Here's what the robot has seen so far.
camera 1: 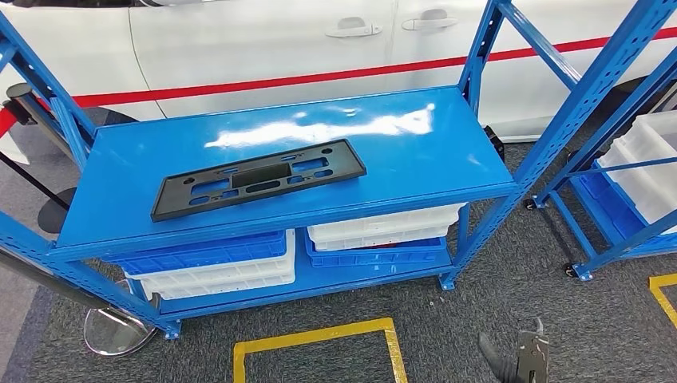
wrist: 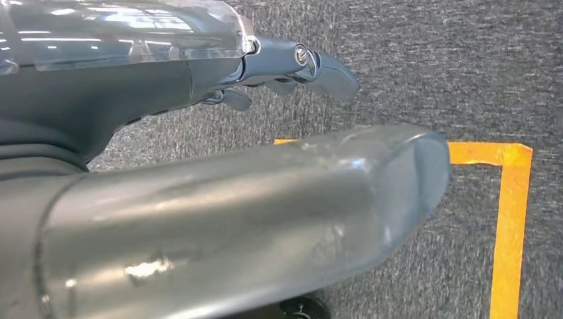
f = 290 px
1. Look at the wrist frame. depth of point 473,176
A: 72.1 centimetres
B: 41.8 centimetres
B
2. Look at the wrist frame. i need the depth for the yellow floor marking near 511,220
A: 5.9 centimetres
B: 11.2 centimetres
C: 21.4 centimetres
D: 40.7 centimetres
D
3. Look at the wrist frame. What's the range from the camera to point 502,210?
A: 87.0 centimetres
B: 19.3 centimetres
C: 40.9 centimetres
C
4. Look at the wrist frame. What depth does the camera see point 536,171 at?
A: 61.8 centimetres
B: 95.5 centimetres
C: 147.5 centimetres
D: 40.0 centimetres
D
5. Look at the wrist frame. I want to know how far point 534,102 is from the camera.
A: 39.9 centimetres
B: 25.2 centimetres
A
